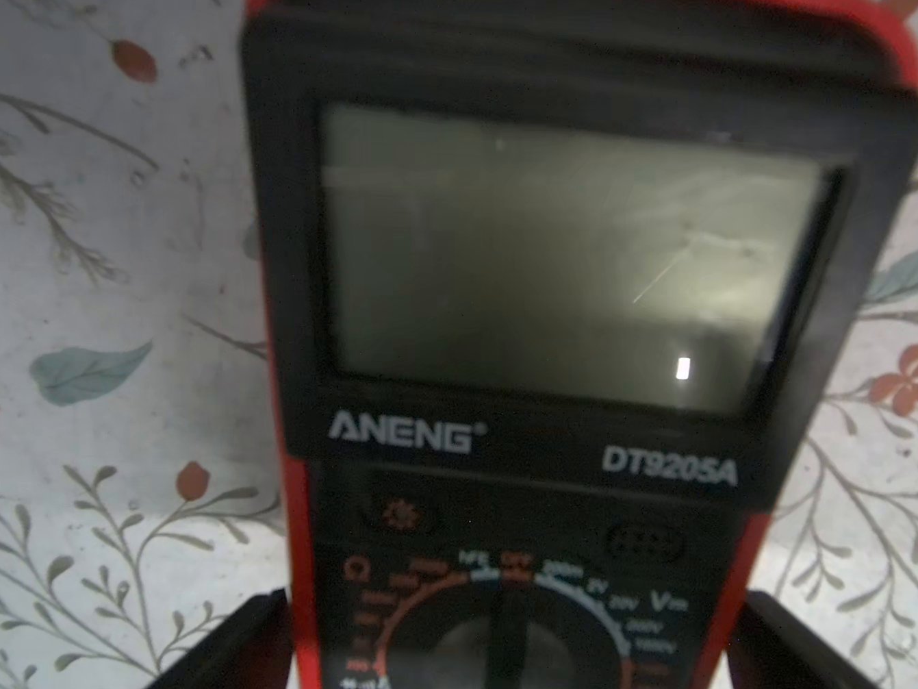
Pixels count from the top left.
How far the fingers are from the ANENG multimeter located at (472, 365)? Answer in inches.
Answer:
About 2.2 inches
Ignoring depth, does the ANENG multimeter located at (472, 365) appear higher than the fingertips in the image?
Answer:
Yes
